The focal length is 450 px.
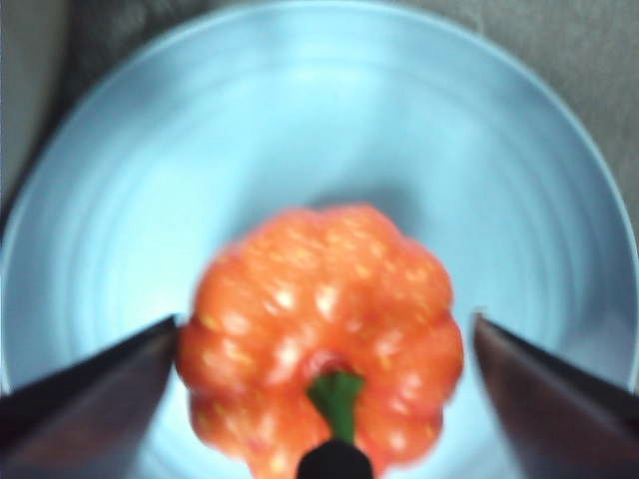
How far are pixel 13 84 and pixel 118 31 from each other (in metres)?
0.064

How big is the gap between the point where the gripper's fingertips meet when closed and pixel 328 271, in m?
0.028

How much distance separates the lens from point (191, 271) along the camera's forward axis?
167mm

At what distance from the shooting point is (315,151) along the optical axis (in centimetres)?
16.8

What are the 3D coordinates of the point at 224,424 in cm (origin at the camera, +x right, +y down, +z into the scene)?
(-2.6, 4.6, 11.2)

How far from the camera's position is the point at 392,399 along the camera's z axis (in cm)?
11.3

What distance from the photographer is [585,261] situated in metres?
0.159

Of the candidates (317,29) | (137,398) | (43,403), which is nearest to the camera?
(43,403)

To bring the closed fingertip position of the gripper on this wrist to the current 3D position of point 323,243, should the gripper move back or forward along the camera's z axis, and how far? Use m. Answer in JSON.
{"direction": "back", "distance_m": 0.019}

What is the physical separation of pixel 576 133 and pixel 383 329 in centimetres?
9.5

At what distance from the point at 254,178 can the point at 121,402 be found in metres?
0.093

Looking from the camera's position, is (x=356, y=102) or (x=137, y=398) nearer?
(x=137, y=398)

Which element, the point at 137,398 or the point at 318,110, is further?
the point at 318,110

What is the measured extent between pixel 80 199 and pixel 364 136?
0.102 meters

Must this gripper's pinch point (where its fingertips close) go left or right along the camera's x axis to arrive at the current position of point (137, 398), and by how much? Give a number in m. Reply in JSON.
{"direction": "left", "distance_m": 0.044}

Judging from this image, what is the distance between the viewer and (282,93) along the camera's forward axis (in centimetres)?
16.2

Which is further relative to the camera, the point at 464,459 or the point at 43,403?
the point at 464,459

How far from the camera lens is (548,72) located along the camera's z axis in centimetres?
17.3

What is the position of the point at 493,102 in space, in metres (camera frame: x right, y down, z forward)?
(0.057, -0.047, 0.156)

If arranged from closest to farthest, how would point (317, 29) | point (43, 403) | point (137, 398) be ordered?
point (43, 403) < point (137, 398) < point (317, 29)

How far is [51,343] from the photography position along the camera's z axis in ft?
0.506

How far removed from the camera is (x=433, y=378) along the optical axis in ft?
0.368

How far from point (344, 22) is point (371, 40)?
0.011 m

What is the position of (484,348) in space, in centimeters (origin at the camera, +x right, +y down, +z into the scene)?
(4.3, 3.0, 12.3)

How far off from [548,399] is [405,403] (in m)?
0.033

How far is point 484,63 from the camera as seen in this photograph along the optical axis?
0.149m

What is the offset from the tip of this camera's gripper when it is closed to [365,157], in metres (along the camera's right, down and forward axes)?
(0.015, -0.056, 0.035)
